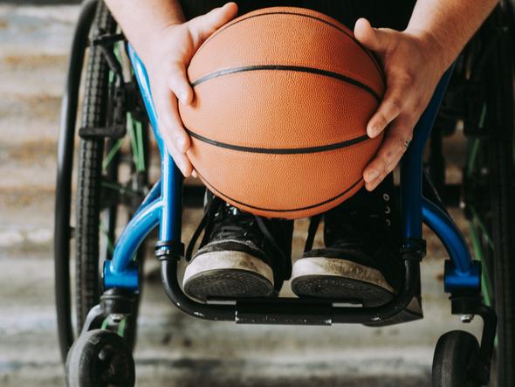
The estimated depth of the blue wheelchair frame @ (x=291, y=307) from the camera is 1190 millimetres.
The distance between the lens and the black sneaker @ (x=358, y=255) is 1190 millimetres.
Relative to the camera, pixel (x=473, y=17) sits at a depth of 1191 millimetres.
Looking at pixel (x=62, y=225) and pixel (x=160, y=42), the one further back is pixel (x=62, y=225).
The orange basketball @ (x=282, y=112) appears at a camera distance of 1056 millimetres.
